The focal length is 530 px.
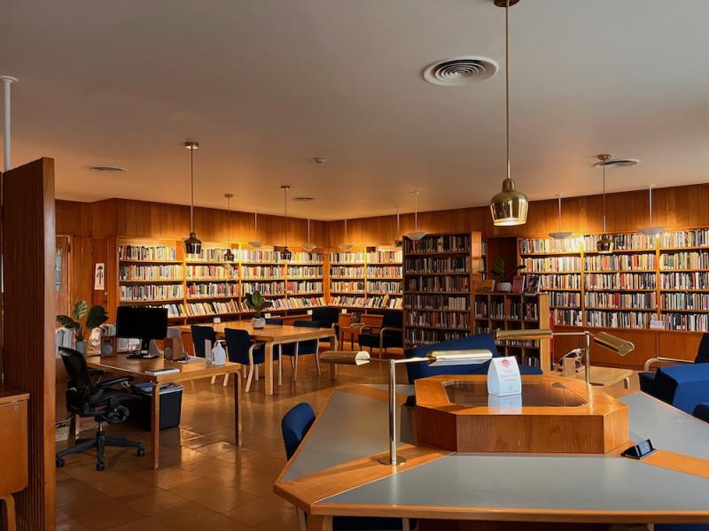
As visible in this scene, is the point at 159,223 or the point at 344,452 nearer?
the point at 344,452

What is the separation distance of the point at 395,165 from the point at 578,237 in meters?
4.41

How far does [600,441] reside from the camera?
2191 millimetres

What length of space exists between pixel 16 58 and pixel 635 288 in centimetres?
872

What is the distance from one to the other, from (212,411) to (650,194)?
7.32 metres

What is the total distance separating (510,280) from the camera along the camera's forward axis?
32.5 ft

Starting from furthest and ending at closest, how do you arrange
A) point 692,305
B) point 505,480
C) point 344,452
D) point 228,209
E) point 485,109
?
point 228,209 > point 692,305 > point 485,109 > point 344,452 > point 505,480

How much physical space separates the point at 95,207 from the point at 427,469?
8.97 m

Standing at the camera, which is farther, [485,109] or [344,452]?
[485,109]

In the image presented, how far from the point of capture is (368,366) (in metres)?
9.09

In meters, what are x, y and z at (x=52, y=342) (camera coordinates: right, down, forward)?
(-1.71, 0.43, 2.99)

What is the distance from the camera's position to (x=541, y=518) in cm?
166

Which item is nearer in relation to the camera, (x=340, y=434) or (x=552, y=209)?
(x=340, y=434)

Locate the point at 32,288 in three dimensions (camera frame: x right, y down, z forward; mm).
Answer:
(-1865, 131, 3051)

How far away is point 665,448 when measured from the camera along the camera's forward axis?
88.8 inches

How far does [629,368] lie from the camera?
8.51m

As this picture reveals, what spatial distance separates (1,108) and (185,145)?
1.64 m

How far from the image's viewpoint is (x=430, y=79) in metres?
3.61

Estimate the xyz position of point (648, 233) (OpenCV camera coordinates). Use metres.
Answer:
(4.11, -0.45, 7.37)

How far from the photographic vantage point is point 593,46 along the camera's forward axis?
3143 millimetres

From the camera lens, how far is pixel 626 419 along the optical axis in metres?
2.34

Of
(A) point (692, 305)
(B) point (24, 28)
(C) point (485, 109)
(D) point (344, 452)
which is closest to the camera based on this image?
(D) point (344, 452)

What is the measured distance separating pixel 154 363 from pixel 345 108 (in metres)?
2.89
